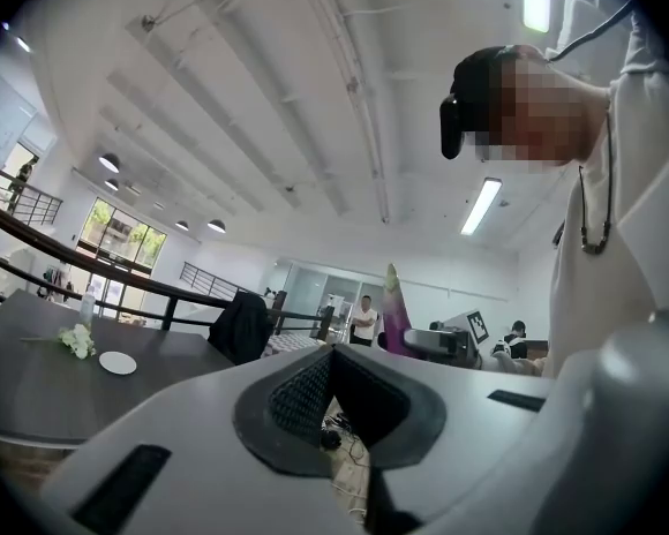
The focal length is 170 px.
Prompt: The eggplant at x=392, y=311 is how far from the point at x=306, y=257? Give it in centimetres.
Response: 431.0 centimetres

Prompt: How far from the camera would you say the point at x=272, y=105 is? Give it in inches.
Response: 70.0 inches

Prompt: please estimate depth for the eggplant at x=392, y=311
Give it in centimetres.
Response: 25.9 centimetres

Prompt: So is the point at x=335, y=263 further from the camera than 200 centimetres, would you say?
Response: yes

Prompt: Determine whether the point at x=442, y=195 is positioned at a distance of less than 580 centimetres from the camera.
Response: yes

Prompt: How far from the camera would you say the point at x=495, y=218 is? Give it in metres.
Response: 2.322 metres

